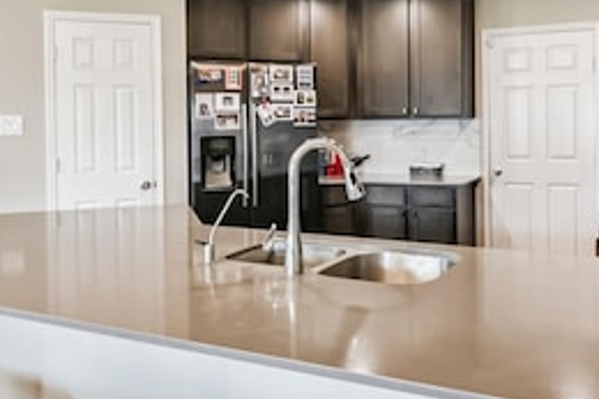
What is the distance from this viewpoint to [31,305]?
1.59 metres

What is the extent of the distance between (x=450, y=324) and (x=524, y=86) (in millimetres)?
3741

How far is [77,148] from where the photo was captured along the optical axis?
13.7 ft

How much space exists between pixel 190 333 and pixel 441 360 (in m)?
0.51

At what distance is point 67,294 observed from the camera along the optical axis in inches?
66.0

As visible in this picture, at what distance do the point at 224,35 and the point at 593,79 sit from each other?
8.83 ft

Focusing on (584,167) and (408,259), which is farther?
(584,167)

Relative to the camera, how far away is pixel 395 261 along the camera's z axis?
2.05 m

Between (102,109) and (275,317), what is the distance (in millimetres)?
3100

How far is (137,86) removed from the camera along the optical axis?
165 inches

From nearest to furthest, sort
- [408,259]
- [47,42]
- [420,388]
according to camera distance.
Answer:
[420,388] < [408,259] < [47,42]

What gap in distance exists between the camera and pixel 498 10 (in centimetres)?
465

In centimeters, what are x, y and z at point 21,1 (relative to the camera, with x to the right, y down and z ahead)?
(-168, -123, 397)

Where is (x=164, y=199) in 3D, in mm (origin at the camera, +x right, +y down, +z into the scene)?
(-859, -27, 4324)

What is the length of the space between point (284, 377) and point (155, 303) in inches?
13.6

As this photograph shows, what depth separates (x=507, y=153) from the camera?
4.77m

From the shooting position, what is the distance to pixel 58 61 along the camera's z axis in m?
4.06

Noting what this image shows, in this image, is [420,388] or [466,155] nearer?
[420,388]

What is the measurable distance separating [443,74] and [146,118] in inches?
85.8

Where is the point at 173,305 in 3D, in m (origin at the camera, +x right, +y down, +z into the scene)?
(-0.28, 0.23, 1.56)

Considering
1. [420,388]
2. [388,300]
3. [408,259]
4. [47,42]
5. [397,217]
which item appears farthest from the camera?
[397,217]

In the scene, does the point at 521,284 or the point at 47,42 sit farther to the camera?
the point at 47,42

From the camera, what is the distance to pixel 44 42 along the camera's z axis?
4033mm
